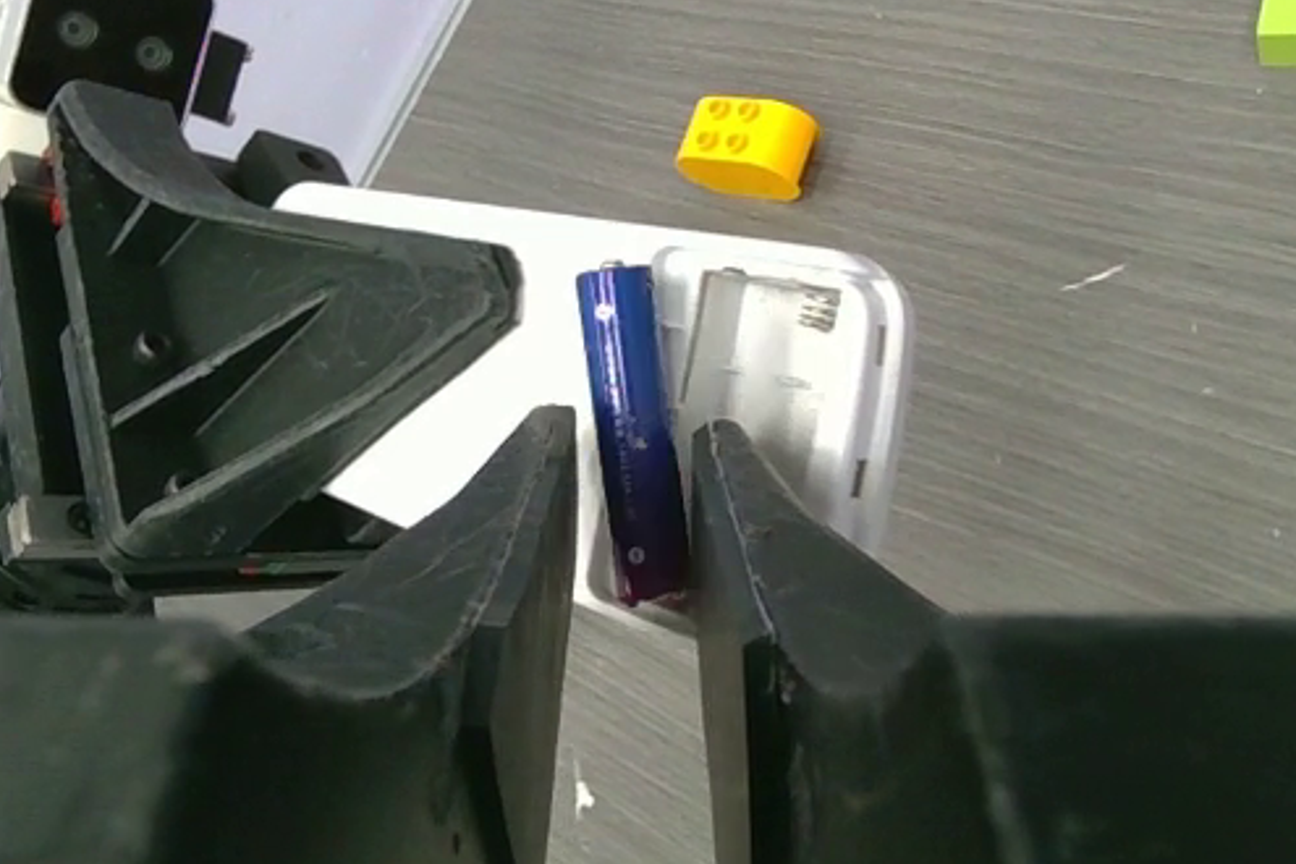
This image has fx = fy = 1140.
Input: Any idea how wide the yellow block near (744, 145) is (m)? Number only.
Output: 0.06
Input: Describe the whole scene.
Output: Two dark gripper fingers reach in from the bottom of the view, on either side of a shiny cylindrical battery at a white plastic device. Another black gripper-like part is over the device on the left. The surface below is grey with a streaky grain, and a small yellow block and the edge of a bright green object are further back.
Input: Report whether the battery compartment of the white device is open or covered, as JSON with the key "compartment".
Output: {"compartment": "open"}
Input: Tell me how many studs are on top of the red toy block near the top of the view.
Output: The toy block there is yellow, not red, and it has four studs on top.
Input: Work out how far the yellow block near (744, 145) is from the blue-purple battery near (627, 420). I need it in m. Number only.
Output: 0.37
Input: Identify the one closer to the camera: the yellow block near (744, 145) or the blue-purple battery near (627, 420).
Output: blue-purple battery
